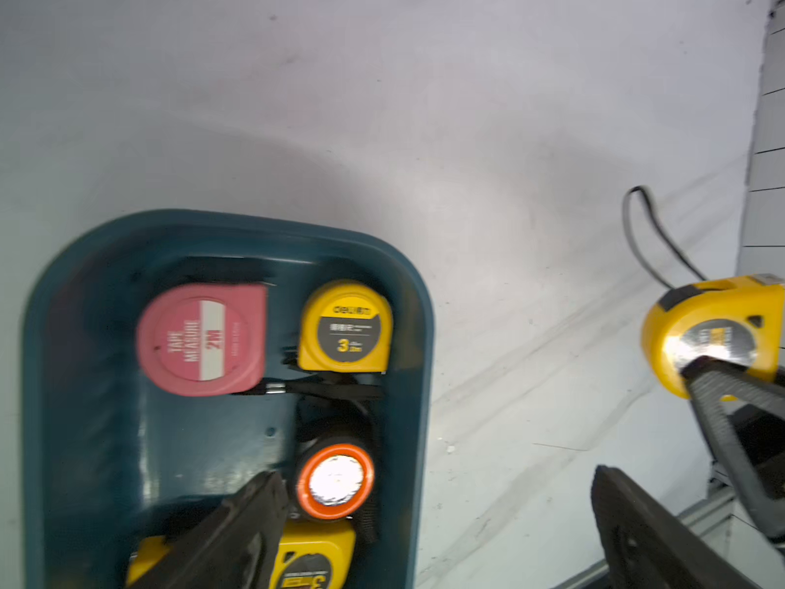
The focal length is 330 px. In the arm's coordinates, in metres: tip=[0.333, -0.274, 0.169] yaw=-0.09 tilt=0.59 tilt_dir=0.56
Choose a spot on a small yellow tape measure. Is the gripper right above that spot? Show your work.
Small yellow tape measure: pixel (345, 315)
Spot straight below the gripper: (332, 361)
Gap right in the image ≈ 0.009 m
Gap up in the image ≈ 0.026 m
Image right, in the arm's axes = (cos(yaw), sin(yaw)) = (cos(-0.09), sin(-0.09)) = (0.996, -0.090)
Image up, in the arm's axes = (-sin(yaw), cos(yaw)) = (0.090, 0.996)
Move = gap right × image right + gap up × image up = 0.009 × (0.996, -0.090) + 0.026 × (0.090, 0.996) = (0.011, 0.025) m
Goal = tip + move = (0.333, -0.274) + (0.011, 0.025) = (0.344, -0.249) m
Length of the move = √(0.011² + 0.025²) = 0.027 m
Lined up (within 0.02 m)? 0.027 ≥ 0.02, so no
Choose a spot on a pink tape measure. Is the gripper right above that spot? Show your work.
Pink tape measure: pixel (201, 326)
Spot straight below the gripper: (332, 361)
Gap right in the image ≈ -0.066 m
Gap up in the image ≈ 0.026 m
Image right, in the arm's axes = (cos(yaw), sin(yaw)) = (cos(-0.09), sin(-0.09)) = (0.996, -0.090)
Image up, in the arm's axes = (-sin(yaw), cos(yaw)) = (0.090, 0.996)
Move = gap right × image right + gap up × image up = -0.066 × (0.996, -0.090) + 0.026 × (0.090, 0.996) = (-0.063, 0.032) m
Goal = tip + move = (0.333, -0.274) + (-0.063, 0.032) = (0.270, -0.242) m
Length of the move = √((-0.063)² + 0.032²) = 0.071 m
Lined up (within 0.02 m)? 0.071 ≥ 0.02, so no
